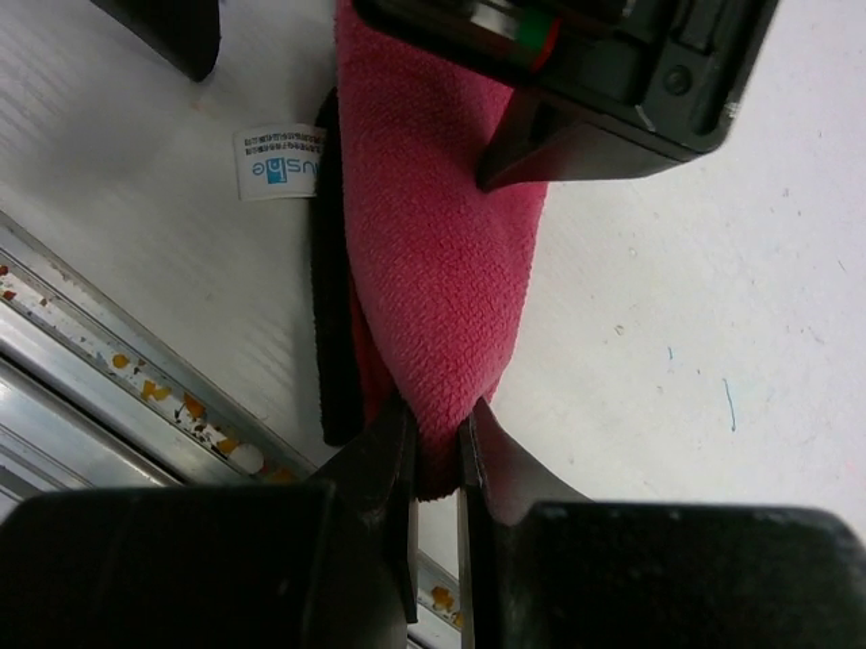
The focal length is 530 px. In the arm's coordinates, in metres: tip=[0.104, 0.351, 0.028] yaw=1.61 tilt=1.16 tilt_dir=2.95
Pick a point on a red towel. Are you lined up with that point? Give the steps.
Red towel: pixel (440, 249)
Where the gripper would land if it went straight down: (411, 402)
Error right in the picture ≈ -0.012 m (measured parallel to the ground, though from here the point appears right of the landing spot)
Error up in the picture ≈ 0.033 m
Picture right, in the arm's axes = (cos(yaw), sin(yaw)) = (cos(1.61), sin(1.61)) = (-0.039, 0.999)
Picture up, in the arm's axes = (-sin(yaw), cos(yaw)) = (-0.999, -0.039)
Move = error right · picture right + error up · picture up = -0.012 · (-0.039, 0.999) + 0.033 · (-0.999, -0.039) = (-0.032, -0.013) m
Target = tip + move = (0.104, 0.351) + (-0.032, -0.013) = (0.072, 0.338) m
Length of the move = √((-0.032)² + (-0.013)²) = 0.035 m
Lined up (within 0.02 m)? 0.035 ≥ 0.02, so no
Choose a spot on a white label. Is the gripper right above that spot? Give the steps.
White label: pixel (278, 156)
Where the gripper would land if it went straight down: (411, 402)
Error right in the picture ≈ -0.046 m
Error up in the picture ≈ 0.069 m
Picture right, in the arm's axes = (cos(yaw), sin(yaw)) = (cos(1.61), sin(1.61)) = (-0.039, 0.999)
Picture up, in the arm's axes = (-sin(yaw), cos(yaw)) = (-0.999, -0.039)
Move = error right · picture right + error up · picture up = -0.046 · (-0.039, 0.999) + 0.069 · (-0.999, -0.039) = (-0.067, -0.049) m
Target = tip + move = (0.104, 0.351) + (-0.067, -0.049) = (0.037, 0.302) m
Length of the move = √((-0.067)² + (-0.049)²) = 0.083 m
Lined up (within 0.02 m)? 0.083 ≥ 0.02, so no
